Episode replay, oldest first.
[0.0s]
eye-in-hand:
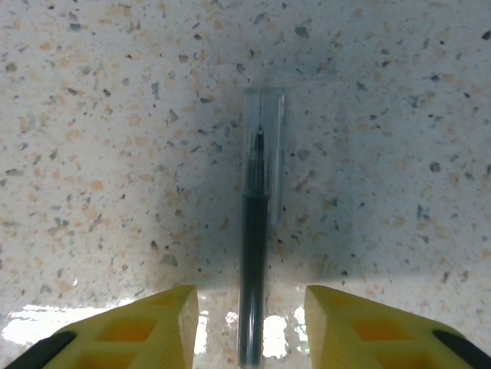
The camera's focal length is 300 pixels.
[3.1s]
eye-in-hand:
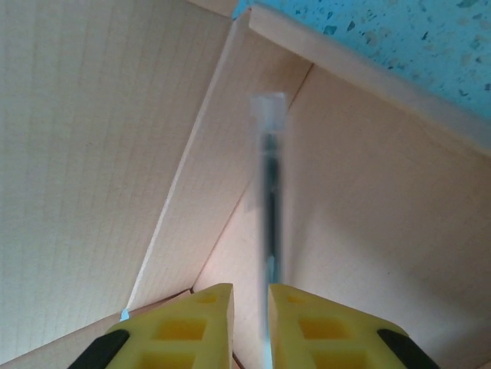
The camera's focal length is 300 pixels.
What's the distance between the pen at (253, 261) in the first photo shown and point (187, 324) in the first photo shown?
2.8 centimeters
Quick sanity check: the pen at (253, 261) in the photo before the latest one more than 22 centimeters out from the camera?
no
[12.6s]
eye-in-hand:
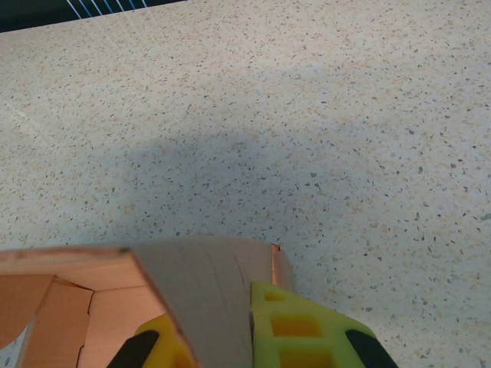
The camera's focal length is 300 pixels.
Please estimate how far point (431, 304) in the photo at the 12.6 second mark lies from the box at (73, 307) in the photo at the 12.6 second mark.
21.2 centimeters
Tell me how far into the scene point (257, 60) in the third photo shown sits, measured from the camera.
29.4 centimeters
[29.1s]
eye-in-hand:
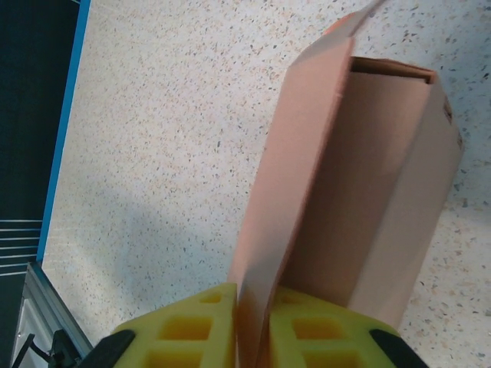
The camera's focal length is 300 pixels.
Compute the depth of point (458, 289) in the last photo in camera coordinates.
14.7 centimeters
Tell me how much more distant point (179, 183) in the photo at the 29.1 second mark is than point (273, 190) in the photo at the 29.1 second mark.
21.7 centimeters
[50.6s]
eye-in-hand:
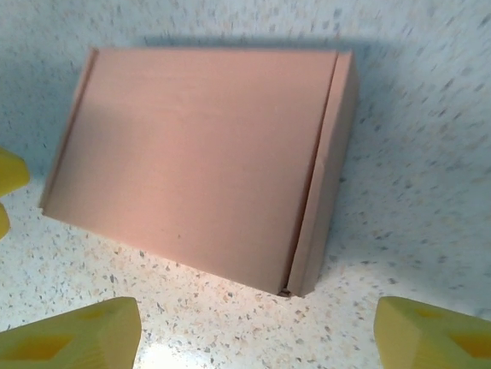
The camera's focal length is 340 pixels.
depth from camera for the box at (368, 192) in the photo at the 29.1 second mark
8.4 centimeters
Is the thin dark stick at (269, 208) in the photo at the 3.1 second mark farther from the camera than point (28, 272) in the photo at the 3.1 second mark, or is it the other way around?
the thin dark stick at (269, 208) in the photo at the 3.1 second mark
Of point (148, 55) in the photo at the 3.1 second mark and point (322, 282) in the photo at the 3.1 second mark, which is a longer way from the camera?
point (322, 282) in the photo at the 3.1 second mark
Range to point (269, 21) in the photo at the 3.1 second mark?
7.4 centimeters
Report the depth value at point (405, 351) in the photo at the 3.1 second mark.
5.6 centimeters
